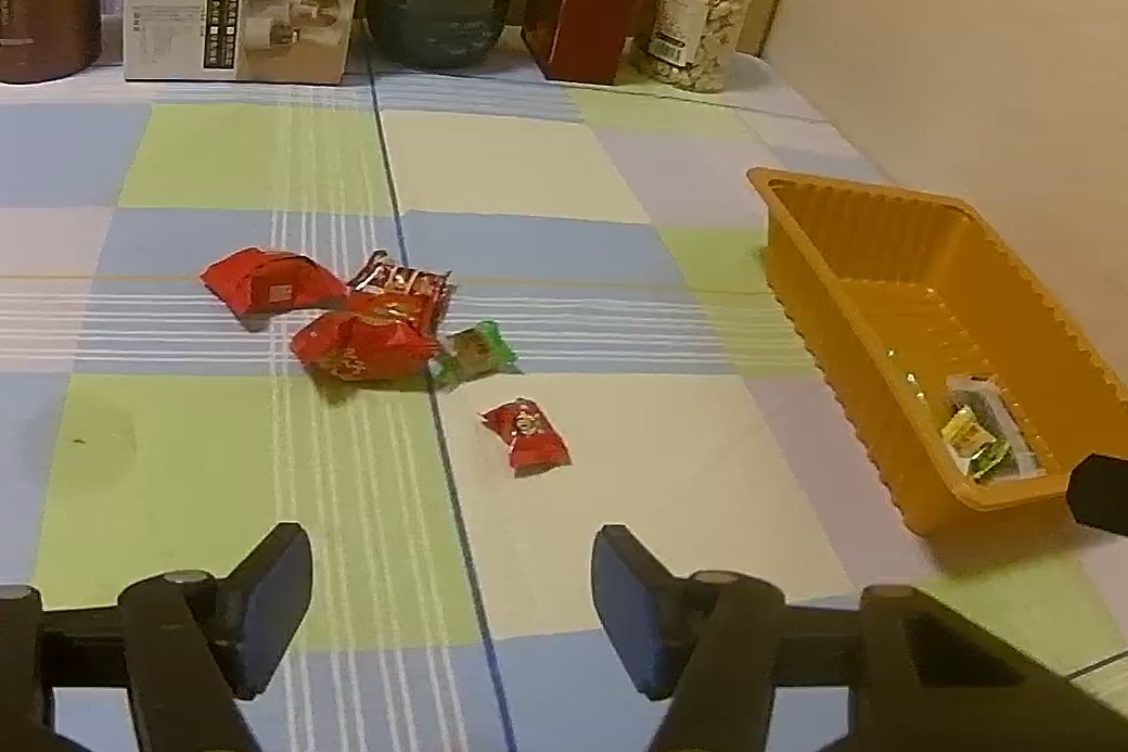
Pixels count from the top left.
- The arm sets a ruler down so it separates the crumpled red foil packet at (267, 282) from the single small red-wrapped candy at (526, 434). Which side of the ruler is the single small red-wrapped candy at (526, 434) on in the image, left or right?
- right
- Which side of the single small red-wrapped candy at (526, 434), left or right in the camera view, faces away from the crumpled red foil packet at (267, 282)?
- right
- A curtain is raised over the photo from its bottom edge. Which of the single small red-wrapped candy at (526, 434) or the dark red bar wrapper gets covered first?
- the single small red-wrapped candy
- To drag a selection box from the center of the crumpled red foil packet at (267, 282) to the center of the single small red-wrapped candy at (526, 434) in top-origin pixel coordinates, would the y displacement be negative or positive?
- positive
